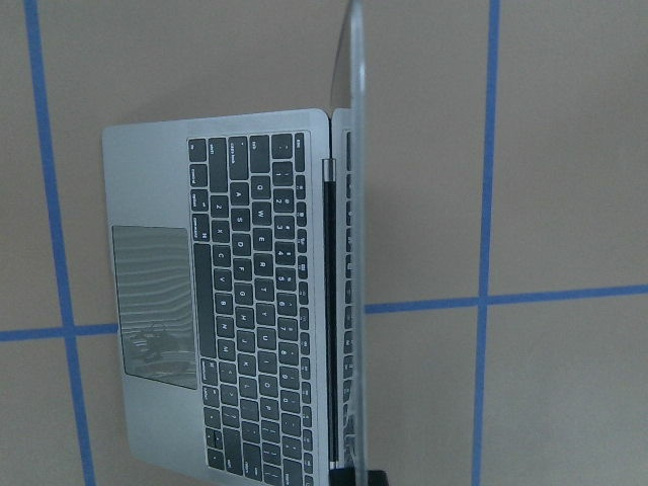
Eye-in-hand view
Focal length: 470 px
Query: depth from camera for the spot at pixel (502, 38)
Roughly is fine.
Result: 43 cm.
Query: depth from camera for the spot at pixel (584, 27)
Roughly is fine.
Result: 43 cm.
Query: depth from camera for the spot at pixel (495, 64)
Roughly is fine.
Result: 43 cm.
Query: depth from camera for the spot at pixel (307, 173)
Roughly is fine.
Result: 31 cm.
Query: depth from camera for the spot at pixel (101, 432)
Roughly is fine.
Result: 45 cm.
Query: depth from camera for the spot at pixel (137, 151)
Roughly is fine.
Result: 39 cm.
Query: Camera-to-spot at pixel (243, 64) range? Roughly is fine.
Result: 41 cm.
